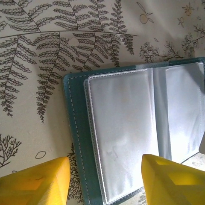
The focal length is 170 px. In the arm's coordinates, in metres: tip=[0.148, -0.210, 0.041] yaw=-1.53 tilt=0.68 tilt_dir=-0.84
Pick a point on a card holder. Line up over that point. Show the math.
Card holder: at (135, 128)
Where the gripper would land: (88, 153)
Offset right in the image ≈ 0.038 m
Offset up in the image ≈ 0.013 m
Image right, in the arm's axes = (cos(yaw), sin(yaw)) = (cos(-1.53), sin(-1.53)) = (0.041, -0.999)
Image up, in the arm's axes = (-sin(yaw), cos(yaw)) = (0.999, 0.041)
Move = offset right × image right + offset up × image up = 0.038 × (0.041, -0.999) + 0.013 × (0.999, 0.041) = (0.015, -0.037) m
Target = tip + move = (0.148, -0.210) + (0.015, -0.037) = (0.163, -0.247) m
Length of the move = √(0.015² + (-0.037)²) = 0.040 m
Lined up before the move (within 0.02 m)? 0.040 ≥ 0.02, so no
